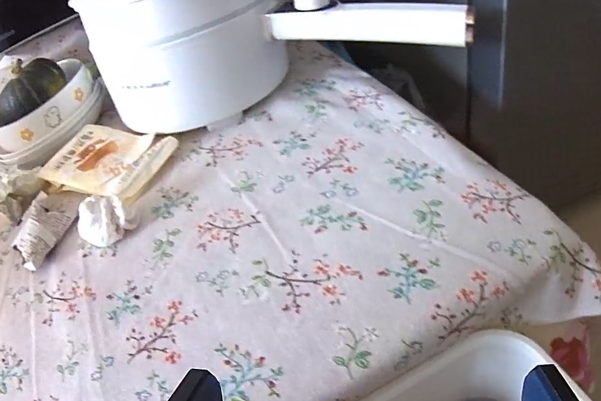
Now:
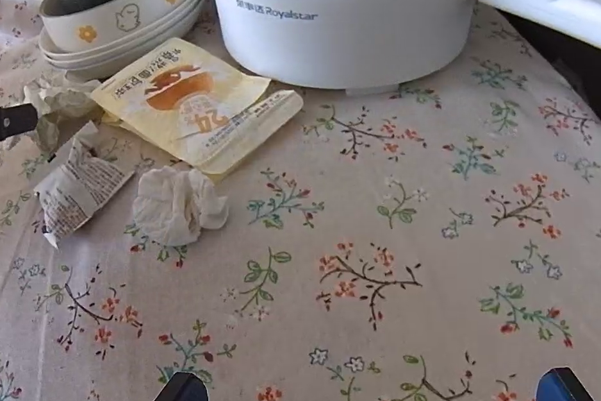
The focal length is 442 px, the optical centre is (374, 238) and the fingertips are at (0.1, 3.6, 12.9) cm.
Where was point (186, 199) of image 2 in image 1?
[110, 212]
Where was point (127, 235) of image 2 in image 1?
[79, 250]
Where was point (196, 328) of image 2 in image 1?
[127, 284]
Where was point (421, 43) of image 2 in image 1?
[246, 80]
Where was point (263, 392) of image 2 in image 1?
[170, 305]
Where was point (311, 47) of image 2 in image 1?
[174, 104]
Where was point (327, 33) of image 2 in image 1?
[180, 92]
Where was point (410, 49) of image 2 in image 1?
[239, 86]
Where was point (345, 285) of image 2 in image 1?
[214, 235]
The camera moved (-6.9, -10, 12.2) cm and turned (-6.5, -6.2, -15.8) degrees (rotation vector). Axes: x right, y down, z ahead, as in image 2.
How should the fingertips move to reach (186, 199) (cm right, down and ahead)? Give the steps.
In image 1: (110, 212)
Lens distortion: too large to triangulate
Depth ≈ 24.2 cm
Right of the camera ≈ -11.0 cm
Down from the camera ≈ -2.3 cm
From the fingertips = (right, down, depth) − fingertips = (-11.0, -2.3, 24.2) − (0.1, 3.6, 12.9) = (-11.1, -5.9, 11.3) cm
Between the fingers? no
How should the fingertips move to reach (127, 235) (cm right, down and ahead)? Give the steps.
In image 1: (79, 250)
Lens distortion: too large to triangulate
Depth ≈ 26.0 cm
Right of the camera ≈ -16.3 cm
Down from the camera ≈ -0.2 cm
From the fingertips = (right, down, depth) − fingertips = (-16.3, -0.2, 26.0) − (0.1, 3.6, 12.9) = (-16.4, -3.8, 13.1) cm
Between the fingers? no
